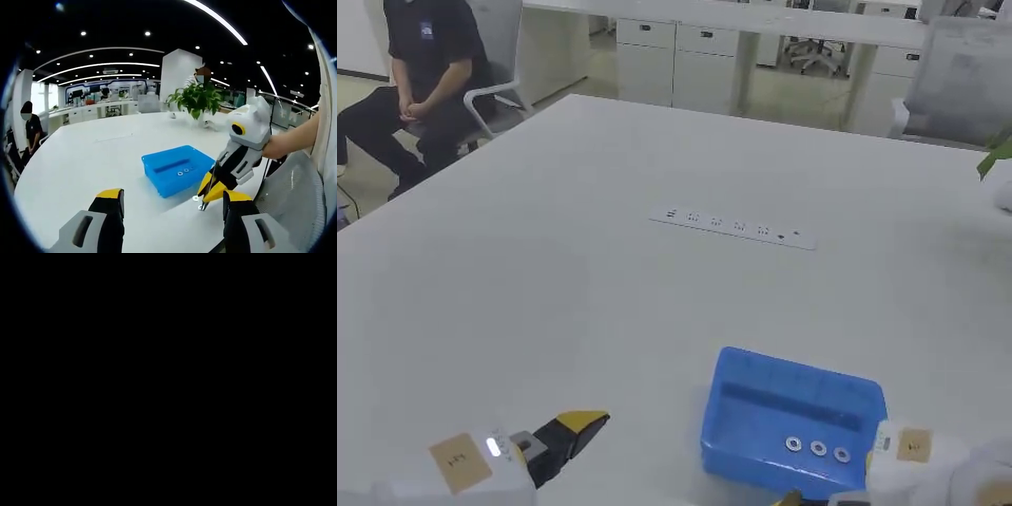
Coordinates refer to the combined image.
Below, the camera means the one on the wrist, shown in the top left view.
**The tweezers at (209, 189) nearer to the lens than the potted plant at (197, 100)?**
yes

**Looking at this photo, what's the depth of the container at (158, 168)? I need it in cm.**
That's 31.8 cm.

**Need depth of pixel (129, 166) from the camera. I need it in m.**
Roughly 0.324 m from the viewpoint.

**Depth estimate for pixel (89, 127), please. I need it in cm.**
Around 64.5 cm.

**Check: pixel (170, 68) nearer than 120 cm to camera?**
no

